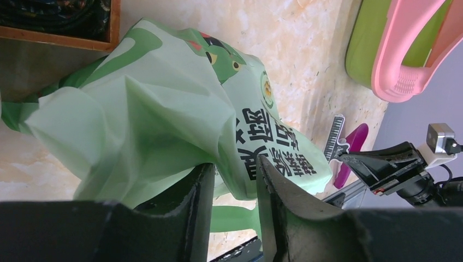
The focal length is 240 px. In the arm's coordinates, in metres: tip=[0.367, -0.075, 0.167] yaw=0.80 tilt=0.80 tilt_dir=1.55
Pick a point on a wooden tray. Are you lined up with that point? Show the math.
Wooden tray: pixel (19, 35)
Spot straight below the gripper: (235, 161)
Gap right in the picture ≈ -0.093 m
Gap up in the picture ≈ 0.074 m
Picture right, in the arm's axes = (cos(yaw), sin(yaw)) = (cos(0.80), sin(0.80)) = (0.697, 0.717)
Picture up, in the arm's axes = (-sin(yaw), cos(yaw)) = (-0.717, 0.697)
Move = gap right × picture right + gap up × picture up = -0.093 × (0.697, 0.717) + 0.074 × (-0.717, 0.697) = (-0.118, -0.015) m
Goal = tip + move = (0.367, -0.075) + (-0.118, -0.015) = (0.249, -0.090) m
Length of the move = √((-0.118)² + (-0.015)²) = 0.119 m
Lined up (within 0.02 m)? 0.119 ≥ 0.02, so no
